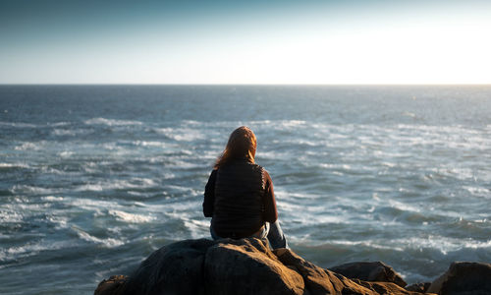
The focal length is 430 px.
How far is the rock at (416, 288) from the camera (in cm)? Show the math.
Edges: (405, 287), (430, 285)
Actual size ≈ 31.7 cm
Size in the image = √((430 − 405)² + (287 − 285)²) = 25 px
Depth = focal length × actual size / size in the image = 430 × 31.7 / 25 = 545.2 cm
